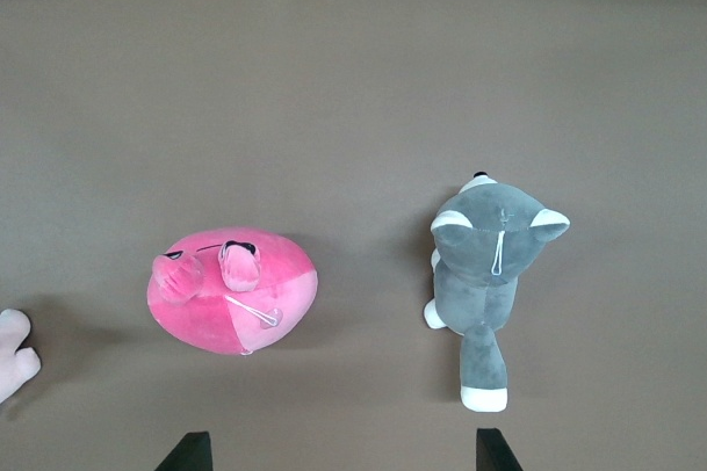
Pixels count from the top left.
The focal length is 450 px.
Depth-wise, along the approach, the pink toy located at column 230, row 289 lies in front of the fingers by 28.1 centimeters.
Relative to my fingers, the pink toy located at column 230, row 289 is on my left.
